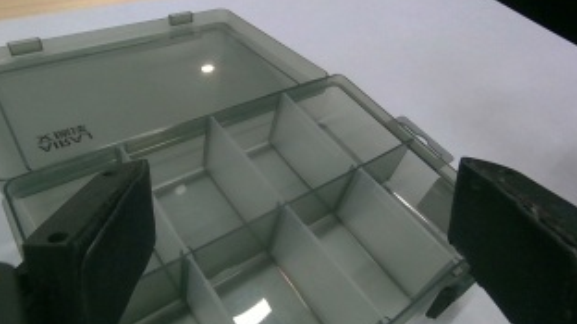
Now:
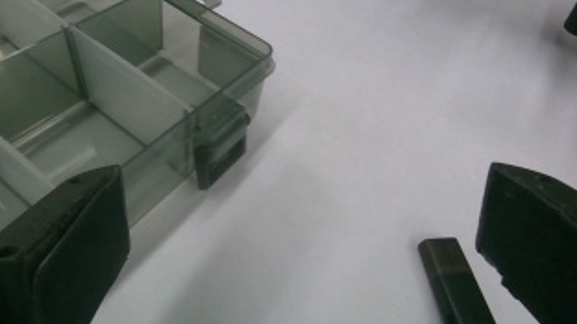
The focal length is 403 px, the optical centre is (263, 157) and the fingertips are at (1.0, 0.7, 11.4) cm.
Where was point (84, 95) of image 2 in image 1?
[333, 210]
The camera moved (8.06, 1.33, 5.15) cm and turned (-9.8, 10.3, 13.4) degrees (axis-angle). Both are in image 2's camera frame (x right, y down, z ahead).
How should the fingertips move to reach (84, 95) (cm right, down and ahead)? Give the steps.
Match in image 1: (333, 210)
Lens distortion: small
Corrected for the turn = (333, 210) rotated by (9.8, -10.3, -13.4) degrees = (262, 132)
Shift in x = 262 − 84 = 178 px
Pixels from centre = 262 − 263 = -1 px
Depth = (focal length × move right − pixels from centre × move ahead) / shift = (403 × 8.06 − (-1) × 5.15) / 178 = (3248.18 − (-5.15)) / 178 = 3253.33 / 178 = 18.3 cm
Right of the camera = (x − centre x) × depth / focal length = (84 − 263) × 18.3 / 403 = -8.1 cm
Down from the camera = (y − centre y) × depth / focal length = (95 − 157) × 18.3 / 403 = -2.8 cm
From the fingertips = (right, down, depth) − fingertips = (-8.1, -2.8, 18.3) − (1.0, 0.7, 11.4) = (-9.1, -3.5, 6.9) cm
Between the fingers? no
